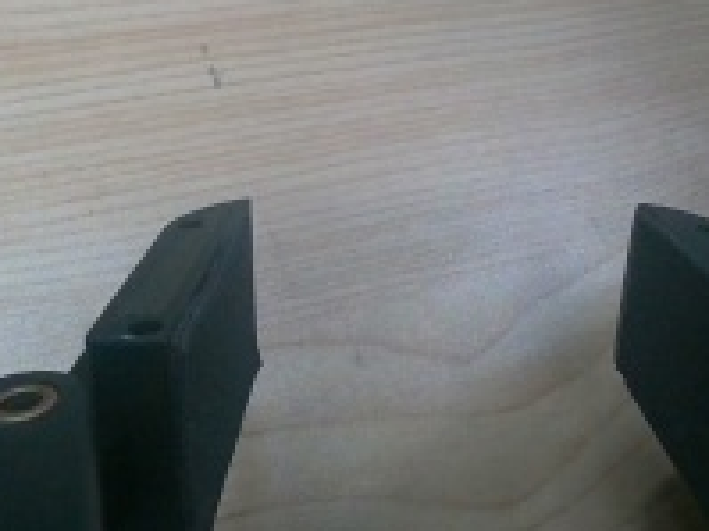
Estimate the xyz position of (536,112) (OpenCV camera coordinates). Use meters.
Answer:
(0.039, -0.033, 0.164)

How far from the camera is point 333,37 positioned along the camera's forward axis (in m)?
0.167

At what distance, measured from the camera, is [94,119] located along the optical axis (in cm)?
14.9

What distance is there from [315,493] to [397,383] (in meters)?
0.023

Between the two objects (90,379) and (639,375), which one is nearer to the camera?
(90,379)

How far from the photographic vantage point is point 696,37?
0.596 ft

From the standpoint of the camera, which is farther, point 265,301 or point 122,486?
point 265,301

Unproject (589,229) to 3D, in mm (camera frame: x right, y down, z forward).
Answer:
(46, -7, 151)

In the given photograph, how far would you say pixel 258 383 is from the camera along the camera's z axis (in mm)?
129

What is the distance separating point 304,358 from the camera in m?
0.132

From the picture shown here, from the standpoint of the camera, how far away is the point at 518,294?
0.469 feet

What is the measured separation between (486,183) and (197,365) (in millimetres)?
90

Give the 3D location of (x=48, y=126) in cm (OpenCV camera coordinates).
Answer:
(-5.8, -2.6, 14.6)

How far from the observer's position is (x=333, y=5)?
17.1 centimetres

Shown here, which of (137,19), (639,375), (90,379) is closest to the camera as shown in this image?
(90,379)

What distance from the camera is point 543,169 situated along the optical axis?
15.7 cm

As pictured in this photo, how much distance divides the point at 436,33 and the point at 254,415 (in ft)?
0.310

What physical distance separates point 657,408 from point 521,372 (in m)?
0.041

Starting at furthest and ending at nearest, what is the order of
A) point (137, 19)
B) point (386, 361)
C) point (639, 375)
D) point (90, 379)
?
point (137, 19), point (386, 361), point (639, 375), point (90, 379)

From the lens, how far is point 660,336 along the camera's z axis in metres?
0.093

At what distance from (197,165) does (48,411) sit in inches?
3.34

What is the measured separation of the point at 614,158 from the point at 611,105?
0.015 metres

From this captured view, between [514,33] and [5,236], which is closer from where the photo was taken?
[5,236]
